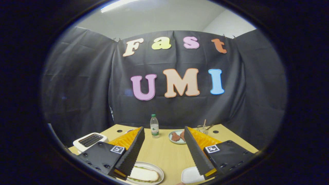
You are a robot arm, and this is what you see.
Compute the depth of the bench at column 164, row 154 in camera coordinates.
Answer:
Approximately 40.0 cm.
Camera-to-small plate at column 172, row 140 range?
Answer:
Close to 55.4 cm.
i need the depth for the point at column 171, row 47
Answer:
That's 88.2 cm.
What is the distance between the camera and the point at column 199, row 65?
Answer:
It's 85.0 cm away.
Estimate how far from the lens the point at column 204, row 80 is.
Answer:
Roughly 85.3 cm.
